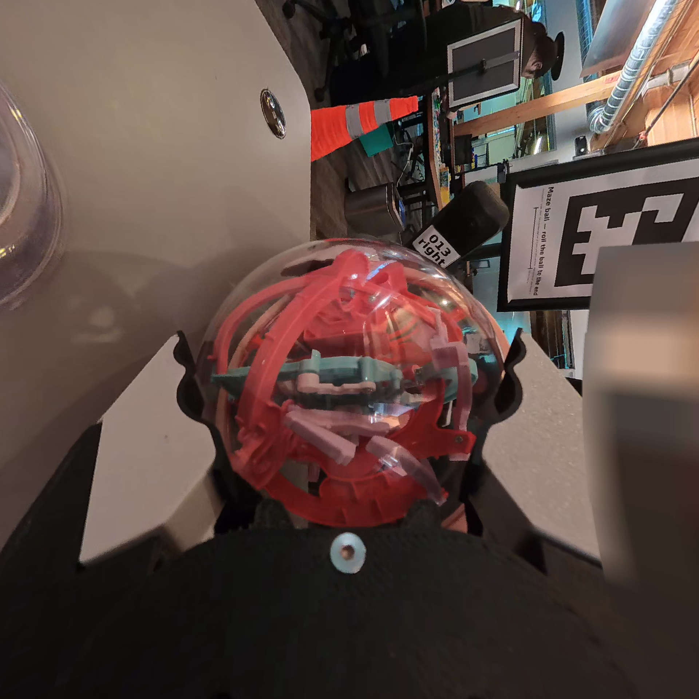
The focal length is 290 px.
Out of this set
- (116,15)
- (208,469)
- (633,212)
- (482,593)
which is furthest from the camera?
(633,212)

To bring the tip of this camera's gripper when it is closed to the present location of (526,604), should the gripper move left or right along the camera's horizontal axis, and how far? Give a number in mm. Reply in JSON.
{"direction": "right", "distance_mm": 26}

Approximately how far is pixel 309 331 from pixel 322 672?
0.089 metres

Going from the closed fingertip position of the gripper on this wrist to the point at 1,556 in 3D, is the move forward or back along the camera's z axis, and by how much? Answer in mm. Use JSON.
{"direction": "back", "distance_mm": 99}

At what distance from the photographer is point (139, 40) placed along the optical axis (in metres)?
0.151

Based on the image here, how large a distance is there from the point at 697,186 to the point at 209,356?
24.95 inches

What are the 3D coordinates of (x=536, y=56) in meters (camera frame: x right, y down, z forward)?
(1.752, -2.743, 2.743)

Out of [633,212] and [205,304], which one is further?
[633,212]

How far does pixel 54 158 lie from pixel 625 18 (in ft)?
19.121

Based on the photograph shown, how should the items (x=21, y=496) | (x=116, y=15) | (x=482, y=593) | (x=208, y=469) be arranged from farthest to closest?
(x=116, y=15), (x=21, y=496), (x=208, y=469), (x=482, y=593)

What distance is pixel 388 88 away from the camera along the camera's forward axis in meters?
1.831

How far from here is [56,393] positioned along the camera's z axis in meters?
0.116

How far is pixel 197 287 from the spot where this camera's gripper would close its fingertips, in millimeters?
98

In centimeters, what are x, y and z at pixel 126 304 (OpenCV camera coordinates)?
(-10.7, -2.1, 14.1)

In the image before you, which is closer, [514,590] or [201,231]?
[514,590]

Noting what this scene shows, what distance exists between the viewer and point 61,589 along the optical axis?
0.048 metres

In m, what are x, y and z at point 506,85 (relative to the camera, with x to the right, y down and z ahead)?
(0.726, -1.222, 1.359)

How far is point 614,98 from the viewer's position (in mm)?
3640

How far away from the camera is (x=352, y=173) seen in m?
2.467

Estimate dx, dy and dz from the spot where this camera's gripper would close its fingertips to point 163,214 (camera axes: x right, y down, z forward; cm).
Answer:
(-10.1, -5.8, 0.8)

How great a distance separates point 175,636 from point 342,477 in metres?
0.070

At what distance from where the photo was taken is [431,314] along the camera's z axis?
121 mm

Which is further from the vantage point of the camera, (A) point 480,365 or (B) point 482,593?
(A) point 480,365

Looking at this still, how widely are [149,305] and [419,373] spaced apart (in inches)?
5.47

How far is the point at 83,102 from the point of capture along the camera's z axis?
12.8cm

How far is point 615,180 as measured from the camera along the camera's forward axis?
1.370 feet

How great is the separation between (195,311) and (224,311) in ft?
0.197
